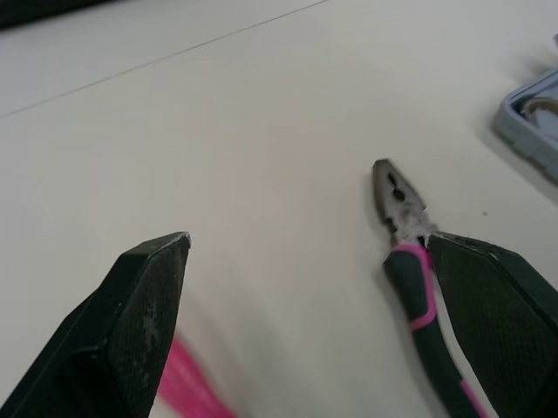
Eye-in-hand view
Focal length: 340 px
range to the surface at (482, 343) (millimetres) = 76
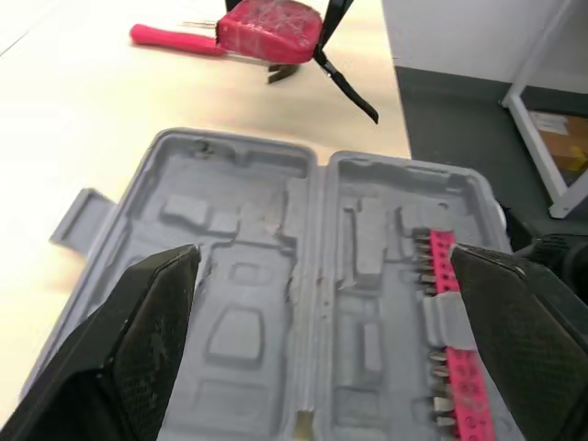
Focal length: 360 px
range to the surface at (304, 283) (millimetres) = 200
